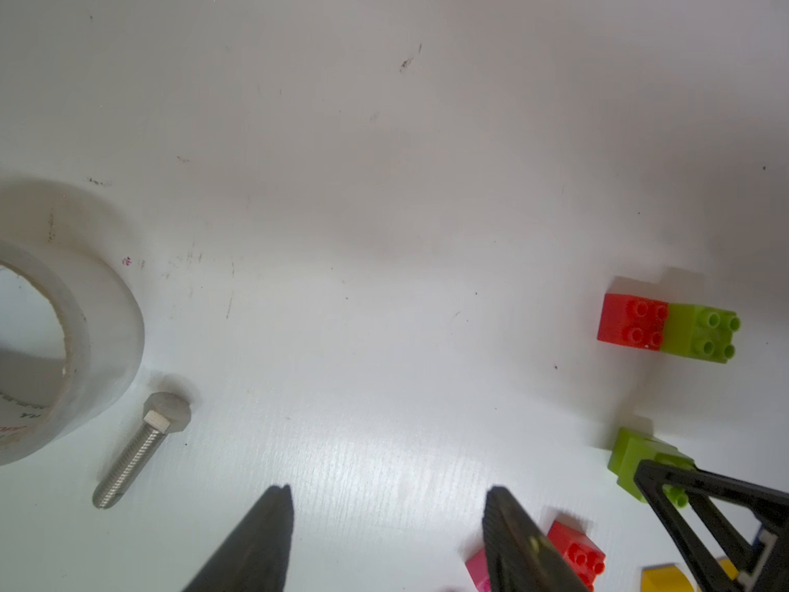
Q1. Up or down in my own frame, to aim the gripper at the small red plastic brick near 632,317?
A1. down

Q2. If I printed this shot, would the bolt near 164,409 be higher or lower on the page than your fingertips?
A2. higher

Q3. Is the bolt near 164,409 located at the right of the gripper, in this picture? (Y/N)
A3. N

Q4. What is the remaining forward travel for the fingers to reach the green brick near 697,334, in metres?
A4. 0.129 metres

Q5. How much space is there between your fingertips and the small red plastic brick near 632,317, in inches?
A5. 8.6 inches

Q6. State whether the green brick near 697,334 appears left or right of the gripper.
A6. right

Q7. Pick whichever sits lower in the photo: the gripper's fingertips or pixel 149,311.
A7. the gripper's fingertips

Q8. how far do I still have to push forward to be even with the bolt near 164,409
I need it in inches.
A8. 3.2 inches

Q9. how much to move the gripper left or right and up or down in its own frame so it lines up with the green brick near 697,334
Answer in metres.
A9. right 0.199 metres / down 0.026 metres

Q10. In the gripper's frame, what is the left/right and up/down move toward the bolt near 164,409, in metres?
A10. left 0.120 metres / down 0.041 metres

